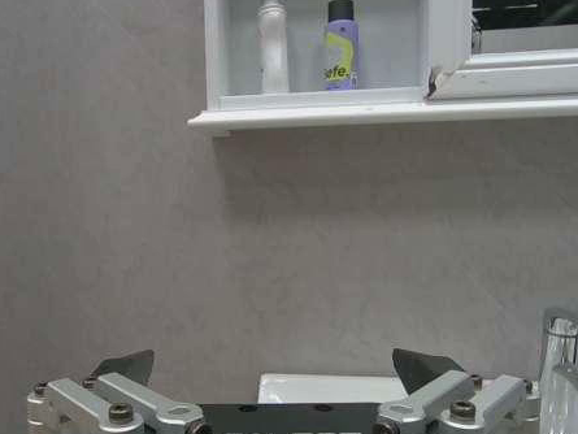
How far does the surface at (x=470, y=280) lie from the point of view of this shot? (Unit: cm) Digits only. 73.3
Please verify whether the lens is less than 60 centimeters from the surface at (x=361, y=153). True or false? false
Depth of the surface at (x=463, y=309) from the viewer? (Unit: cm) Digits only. 73.8
